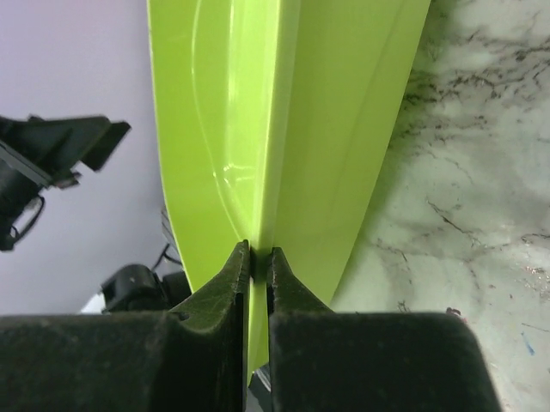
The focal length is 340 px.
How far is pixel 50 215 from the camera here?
0.683 metres

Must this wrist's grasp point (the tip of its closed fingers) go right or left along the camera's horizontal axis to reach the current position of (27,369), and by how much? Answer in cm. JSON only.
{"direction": "left", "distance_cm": 1.7}

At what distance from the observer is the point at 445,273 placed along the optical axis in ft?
0.604

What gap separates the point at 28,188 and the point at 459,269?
419mm

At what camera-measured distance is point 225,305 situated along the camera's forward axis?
0.268ft

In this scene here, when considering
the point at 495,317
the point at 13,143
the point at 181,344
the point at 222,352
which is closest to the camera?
the point at 181,344

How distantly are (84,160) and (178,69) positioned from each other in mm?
197

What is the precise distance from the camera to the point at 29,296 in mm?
710

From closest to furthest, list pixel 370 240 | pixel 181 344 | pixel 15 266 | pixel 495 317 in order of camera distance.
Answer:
pixel 181 344 → pixel 495 317 → pixel 370 240 → pixel 15 266

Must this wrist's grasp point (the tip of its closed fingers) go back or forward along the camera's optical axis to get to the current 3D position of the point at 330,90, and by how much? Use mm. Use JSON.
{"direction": "back", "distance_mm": 19}

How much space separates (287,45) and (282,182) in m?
0.051

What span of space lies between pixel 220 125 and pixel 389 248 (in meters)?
0.228

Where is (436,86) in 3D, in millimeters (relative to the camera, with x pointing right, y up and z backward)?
(82, 63, -172)

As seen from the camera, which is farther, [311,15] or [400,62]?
[400,62]

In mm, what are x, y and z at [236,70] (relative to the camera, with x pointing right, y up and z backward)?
(-39, 131, -320)

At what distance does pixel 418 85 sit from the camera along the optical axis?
0.595 feet

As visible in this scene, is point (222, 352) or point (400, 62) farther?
point (400, 62)

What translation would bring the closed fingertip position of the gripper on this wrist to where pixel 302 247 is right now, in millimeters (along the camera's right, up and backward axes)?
(18, 1, -14)

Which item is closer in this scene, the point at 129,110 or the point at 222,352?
the point at 222,352

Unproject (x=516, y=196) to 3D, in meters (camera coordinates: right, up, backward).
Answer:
(0.106, 0.005, -0.148)

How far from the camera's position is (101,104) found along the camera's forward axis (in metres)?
0.664

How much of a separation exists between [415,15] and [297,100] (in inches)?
2.36

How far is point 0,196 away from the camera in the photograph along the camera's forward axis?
35.3cm

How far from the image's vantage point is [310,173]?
5.67 inches

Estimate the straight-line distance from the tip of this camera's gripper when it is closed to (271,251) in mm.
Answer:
12

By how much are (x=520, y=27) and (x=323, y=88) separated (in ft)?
0.292

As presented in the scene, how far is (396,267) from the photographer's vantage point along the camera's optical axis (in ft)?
0.701
